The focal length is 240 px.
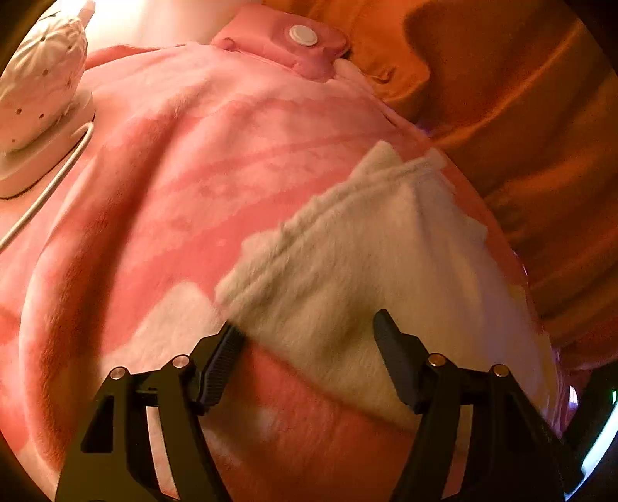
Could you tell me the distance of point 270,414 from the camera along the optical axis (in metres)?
0.09

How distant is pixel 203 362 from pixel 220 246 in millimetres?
68

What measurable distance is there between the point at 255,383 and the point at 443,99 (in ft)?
1.48

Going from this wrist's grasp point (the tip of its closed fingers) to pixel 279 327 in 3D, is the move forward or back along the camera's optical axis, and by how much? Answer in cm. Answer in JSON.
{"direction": "back", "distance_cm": 2.5}

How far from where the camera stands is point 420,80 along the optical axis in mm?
260

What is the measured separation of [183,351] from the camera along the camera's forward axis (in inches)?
3.57

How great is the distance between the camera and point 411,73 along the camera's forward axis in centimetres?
26.2

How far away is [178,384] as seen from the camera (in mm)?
60

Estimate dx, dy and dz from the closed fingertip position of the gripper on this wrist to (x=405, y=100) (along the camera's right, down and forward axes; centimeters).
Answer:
(15.7, -28.6, 16.4)

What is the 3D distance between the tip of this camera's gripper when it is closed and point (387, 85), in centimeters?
38.0

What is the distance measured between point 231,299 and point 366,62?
1.384 ft

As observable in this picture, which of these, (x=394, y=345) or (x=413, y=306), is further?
(x=413, y=306)

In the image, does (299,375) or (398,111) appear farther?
(398,111)

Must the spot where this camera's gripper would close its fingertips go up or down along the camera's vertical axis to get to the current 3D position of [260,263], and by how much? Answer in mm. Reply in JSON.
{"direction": "up", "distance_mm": 32}

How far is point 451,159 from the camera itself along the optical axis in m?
0.33

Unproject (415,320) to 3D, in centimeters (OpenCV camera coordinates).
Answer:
(6.2, 3.6, 12.4)

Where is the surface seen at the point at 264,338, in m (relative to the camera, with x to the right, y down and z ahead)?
(-0.020, 0.037, 0.103)

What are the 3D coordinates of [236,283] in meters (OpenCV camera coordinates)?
(-0.033, 0.012, 0.108)

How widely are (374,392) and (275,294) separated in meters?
0.07

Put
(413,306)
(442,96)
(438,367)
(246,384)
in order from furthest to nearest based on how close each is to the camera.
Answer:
(442,96) > (413,306) > (246,384) > (438,367)

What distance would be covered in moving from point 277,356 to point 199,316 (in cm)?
4.1

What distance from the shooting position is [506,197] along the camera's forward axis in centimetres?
31.5

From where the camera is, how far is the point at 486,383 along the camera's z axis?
0.06 metres

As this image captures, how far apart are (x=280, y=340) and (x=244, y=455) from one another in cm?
6.1

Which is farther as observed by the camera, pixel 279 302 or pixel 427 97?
pixel 427 97

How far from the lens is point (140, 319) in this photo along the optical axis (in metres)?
0.10

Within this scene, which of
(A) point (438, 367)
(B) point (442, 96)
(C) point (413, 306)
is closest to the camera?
(A) point (438, 367)
